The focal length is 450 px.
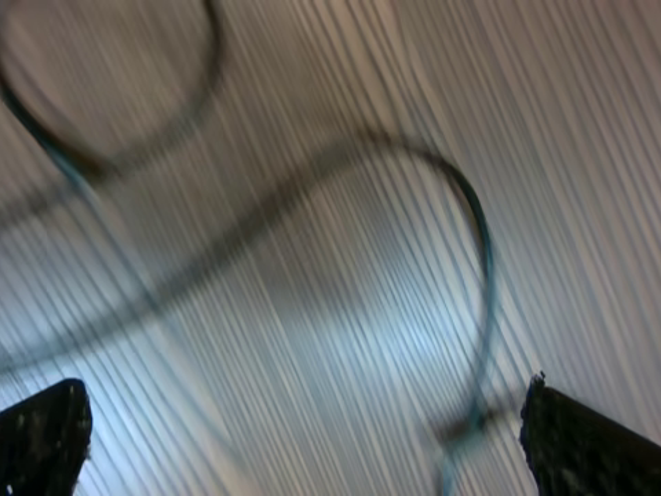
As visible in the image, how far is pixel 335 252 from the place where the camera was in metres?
0.224

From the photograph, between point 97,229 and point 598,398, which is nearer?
point 97,229

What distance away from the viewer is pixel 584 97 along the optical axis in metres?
0.227

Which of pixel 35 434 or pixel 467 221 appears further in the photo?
pixel 467 221

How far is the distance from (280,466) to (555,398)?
18.1 cm

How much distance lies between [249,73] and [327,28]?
0.141 feet

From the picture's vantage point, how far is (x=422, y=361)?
0.232 meters

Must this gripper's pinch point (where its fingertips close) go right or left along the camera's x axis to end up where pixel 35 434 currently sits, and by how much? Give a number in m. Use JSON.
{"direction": "left", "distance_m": 0.046}

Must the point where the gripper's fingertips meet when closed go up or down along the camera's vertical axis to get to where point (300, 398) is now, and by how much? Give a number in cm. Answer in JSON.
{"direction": "down", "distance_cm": 4.3}

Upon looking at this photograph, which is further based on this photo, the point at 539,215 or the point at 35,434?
the point at 539,215

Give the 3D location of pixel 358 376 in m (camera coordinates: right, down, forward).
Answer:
(0.014, 0.066, 0.230)

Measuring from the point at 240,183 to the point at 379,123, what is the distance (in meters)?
0.074

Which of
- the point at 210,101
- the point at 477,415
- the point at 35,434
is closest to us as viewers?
the point at 35,434

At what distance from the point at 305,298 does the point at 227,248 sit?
1.79 inches

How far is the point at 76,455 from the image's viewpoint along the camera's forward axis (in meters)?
0.088

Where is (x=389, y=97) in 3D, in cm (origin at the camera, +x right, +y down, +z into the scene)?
(2.8, -7.3, 21.9)

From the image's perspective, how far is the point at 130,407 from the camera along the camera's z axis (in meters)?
0.223

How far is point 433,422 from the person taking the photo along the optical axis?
0.235 metres

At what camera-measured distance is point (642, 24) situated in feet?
0.740

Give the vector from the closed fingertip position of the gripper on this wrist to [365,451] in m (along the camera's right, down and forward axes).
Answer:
(0.023, 0.072, 0.139)

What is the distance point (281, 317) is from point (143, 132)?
0.368ft

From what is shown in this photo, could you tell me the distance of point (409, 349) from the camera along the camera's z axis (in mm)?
231

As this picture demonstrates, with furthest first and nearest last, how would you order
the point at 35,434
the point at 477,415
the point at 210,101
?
1. the point at 477,415
2. the point at 210,101
3. the point at 35,434

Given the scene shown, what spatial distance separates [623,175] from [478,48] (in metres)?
0.098

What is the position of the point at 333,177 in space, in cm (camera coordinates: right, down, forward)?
(0.2, -3.5, 22.0)

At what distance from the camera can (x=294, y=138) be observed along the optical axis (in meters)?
0.217

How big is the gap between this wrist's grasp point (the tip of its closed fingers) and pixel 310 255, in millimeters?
132
